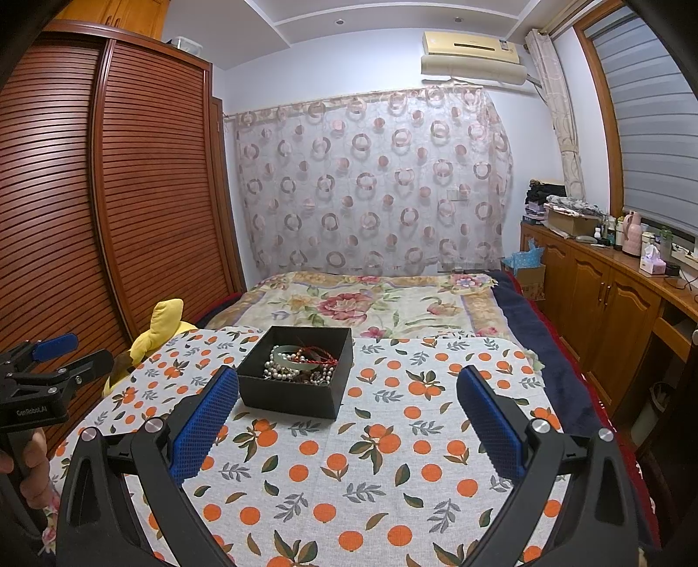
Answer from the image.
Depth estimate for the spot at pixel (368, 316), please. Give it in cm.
115.3 cm
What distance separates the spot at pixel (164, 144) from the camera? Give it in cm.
84.2 cm
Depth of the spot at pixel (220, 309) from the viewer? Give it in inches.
48.4 in
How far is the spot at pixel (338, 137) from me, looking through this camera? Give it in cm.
190.5 cm
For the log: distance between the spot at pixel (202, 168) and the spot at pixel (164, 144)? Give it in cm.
29.6 cm
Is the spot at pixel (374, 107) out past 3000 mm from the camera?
no
